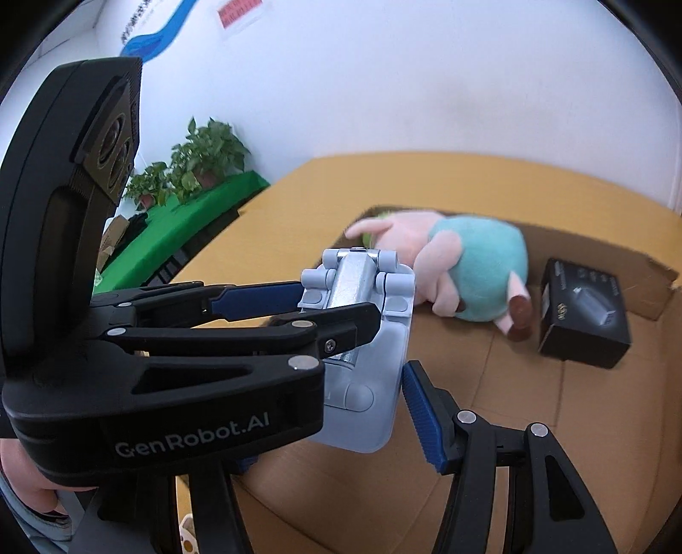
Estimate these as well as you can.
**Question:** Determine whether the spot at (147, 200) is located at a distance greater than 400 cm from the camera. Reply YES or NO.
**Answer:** NO.

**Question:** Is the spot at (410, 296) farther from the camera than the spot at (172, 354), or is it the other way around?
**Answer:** The spot at (410, 296).

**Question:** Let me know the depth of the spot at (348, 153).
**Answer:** Approximately 81.7 cm.

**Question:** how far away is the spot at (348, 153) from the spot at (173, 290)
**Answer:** Approximately 85.5 cm.

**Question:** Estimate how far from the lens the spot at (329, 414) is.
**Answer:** Approximately 11.7 cm.

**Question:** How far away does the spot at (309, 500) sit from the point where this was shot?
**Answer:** Approximately 17.1 cm.

